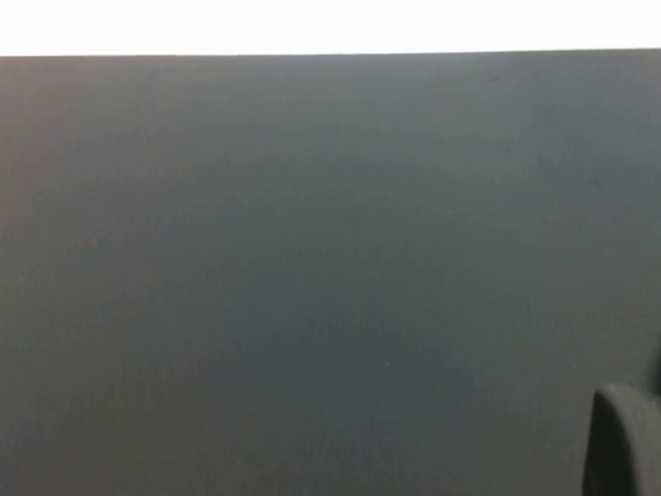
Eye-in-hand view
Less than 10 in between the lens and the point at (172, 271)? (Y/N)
N
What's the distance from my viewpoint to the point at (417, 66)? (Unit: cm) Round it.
52 cm
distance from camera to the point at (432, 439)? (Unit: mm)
269 mm
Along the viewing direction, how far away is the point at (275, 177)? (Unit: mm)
428 mm
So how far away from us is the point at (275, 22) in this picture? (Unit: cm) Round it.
57 cm
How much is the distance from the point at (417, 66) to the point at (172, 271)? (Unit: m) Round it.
0.24 m
